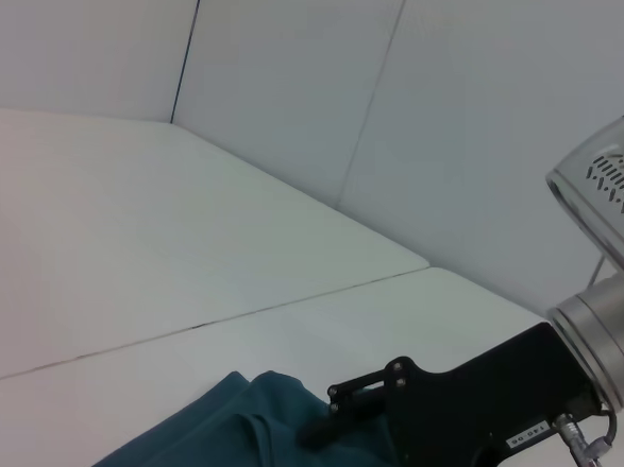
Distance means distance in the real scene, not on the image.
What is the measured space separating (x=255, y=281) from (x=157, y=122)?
634 millimetres

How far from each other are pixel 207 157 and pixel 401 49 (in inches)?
14.27

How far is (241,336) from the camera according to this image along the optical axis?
21.88 inches

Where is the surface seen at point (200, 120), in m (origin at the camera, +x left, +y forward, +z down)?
(0.207, 1.197, -0.210)

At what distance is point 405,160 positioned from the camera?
971 mm

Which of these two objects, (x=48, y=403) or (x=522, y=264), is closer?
(x=48, y=403)

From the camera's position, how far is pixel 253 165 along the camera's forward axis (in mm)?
1136

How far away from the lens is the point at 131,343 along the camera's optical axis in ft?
1.623

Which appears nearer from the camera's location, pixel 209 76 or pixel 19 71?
pixel 19 71

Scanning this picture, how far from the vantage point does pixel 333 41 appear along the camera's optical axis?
1025 mm

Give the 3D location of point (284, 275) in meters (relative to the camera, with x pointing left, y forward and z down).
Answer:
(0.031, 0.718, 0.047)

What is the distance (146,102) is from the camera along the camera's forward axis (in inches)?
46.04

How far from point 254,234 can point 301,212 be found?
164mm

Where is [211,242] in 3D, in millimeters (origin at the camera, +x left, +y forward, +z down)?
(116, 740, 10)

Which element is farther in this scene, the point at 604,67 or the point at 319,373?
the point at 604,67

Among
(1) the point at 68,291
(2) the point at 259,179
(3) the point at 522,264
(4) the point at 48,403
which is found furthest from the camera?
(2) the point at 259,179

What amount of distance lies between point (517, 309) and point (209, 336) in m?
0.478

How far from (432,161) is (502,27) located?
7.94 inches

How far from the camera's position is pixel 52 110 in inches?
40.64

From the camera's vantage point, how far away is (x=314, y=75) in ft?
3.449

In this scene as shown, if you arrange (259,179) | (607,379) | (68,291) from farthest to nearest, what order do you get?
(259,179)
(68,291)
(607,379)

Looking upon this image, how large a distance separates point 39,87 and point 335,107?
0.459m

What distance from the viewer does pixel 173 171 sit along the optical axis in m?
0.955
